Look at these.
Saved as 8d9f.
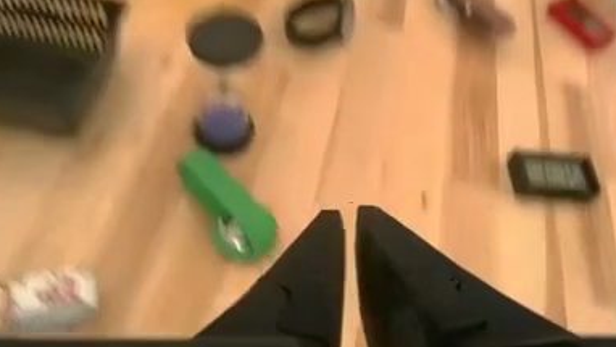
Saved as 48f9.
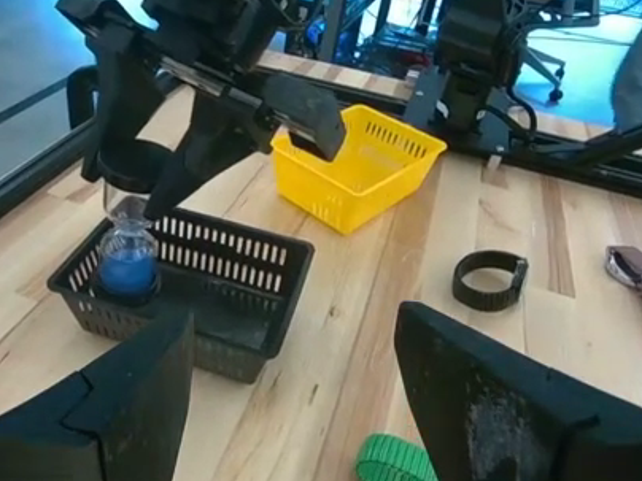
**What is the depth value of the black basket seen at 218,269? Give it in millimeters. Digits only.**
401

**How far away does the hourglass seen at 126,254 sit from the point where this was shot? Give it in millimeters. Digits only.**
314

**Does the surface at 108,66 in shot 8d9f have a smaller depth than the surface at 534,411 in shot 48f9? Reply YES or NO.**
NO.

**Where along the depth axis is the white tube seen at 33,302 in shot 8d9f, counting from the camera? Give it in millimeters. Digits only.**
276

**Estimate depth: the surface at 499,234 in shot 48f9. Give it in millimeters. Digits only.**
528

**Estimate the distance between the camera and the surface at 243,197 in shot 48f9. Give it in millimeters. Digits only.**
508

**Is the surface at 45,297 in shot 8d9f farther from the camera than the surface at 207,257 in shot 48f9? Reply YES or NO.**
NO.

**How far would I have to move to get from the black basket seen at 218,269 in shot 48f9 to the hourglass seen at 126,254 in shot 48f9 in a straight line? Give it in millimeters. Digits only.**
98

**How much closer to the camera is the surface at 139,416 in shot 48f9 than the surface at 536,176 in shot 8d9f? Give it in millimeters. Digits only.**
327

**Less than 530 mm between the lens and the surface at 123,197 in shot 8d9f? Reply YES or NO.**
YES.

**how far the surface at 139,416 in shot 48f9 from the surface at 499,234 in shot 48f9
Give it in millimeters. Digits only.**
502

